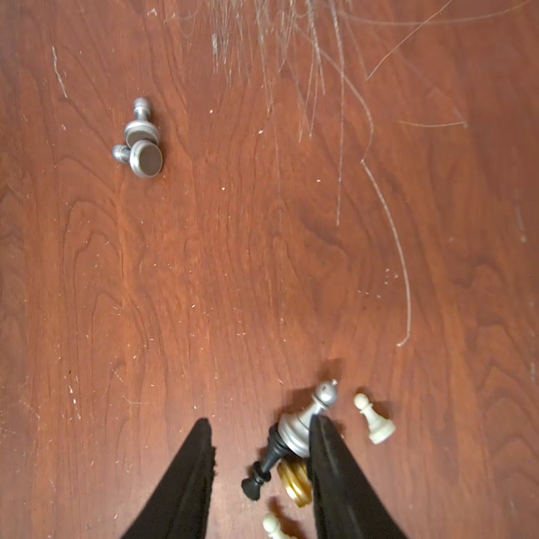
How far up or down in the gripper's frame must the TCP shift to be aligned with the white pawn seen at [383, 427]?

down 6.2 centimetres

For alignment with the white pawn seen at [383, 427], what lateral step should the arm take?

right 6.4 centimetres

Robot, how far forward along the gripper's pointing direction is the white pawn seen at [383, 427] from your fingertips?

5.0 centimetres

